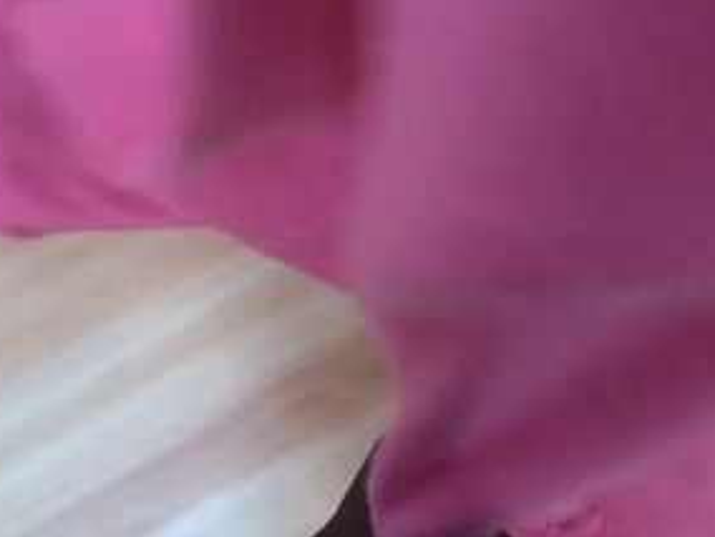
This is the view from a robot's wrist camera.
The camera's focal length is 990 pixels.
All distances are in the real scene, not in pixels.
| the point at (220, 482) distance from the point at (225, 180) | 6.0 cm |
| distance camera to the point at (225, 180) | 19.2 cm |
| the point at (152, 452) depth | 19.7 cm |
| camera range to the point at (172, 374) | 19.8 cm |
